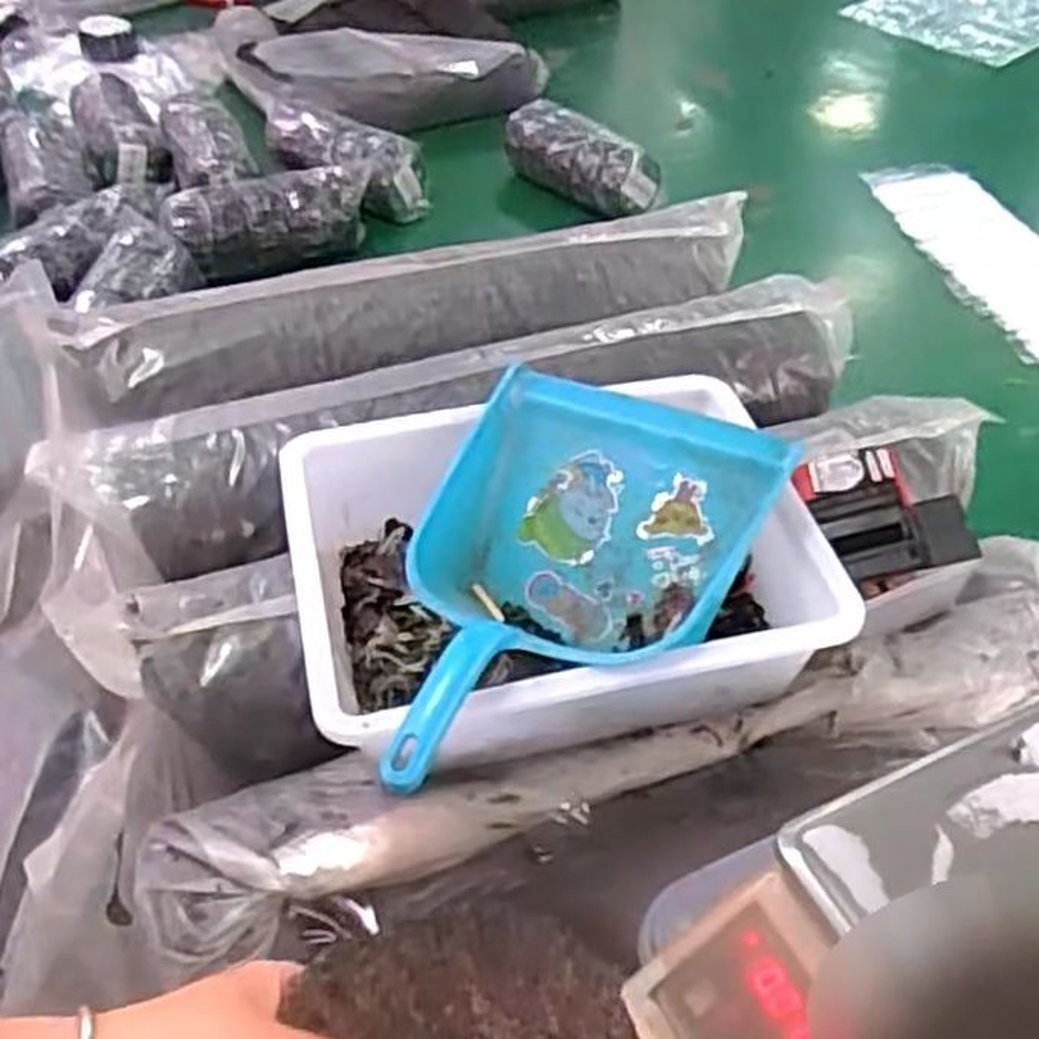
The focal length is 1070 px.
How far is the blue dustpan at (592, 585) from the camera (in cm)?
71.8
